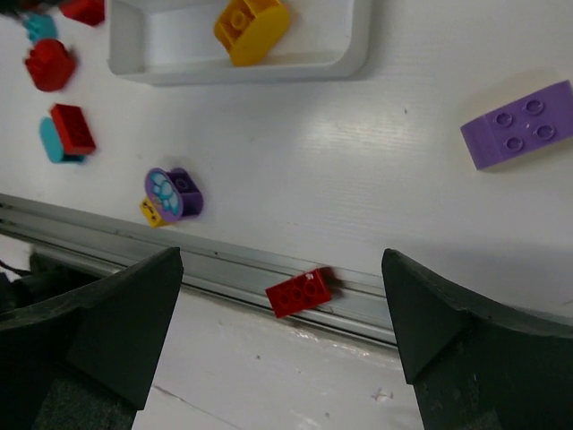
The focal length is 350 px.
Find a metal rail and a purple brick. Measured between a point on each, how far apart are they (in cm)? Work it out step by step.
Metal rail: pixel (225, 270), depth ≈ 38.9 cm
Purple brick: pixel (519, 124), depth ≈ 20.5 cm
Difference in the image plane ≈ 23.9 cm
Depth difference = 38.9 - 20.5 = 18.4 cm
Distance = √(difference in the image plane² + depth difference²) = √(23.9² + 18.4²) = 30.2 cm
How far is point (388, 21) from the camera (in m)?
0.269
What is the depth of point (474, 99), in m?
0.248
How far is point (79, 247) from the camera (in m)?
0.517
